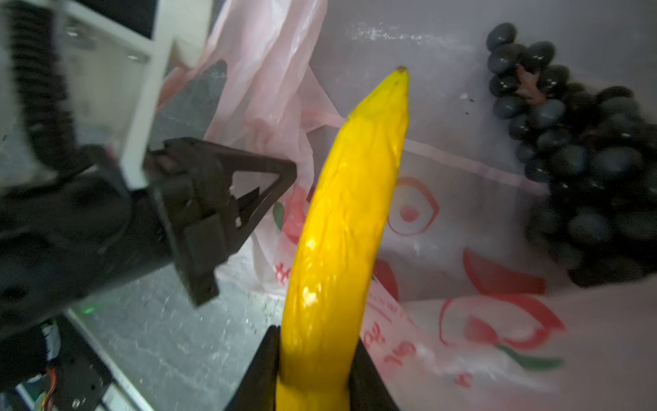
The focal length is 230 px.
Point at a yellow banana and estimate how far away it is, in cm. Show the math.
Pixel: (350, 206)
Edge pixels: (303, 230), (378, 246)
Apparent size = √((378 − 303)² + (246 − 230)²) = 77 px
Real size ≈ 2.6 cm
Depth = focal length × real size / apparent size = 230 × 2.6 / 77 = 7.8 cm
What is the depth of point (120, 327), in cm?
26.5
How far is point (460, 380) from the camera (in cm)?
12.6
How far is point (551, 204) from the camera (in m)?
0.166
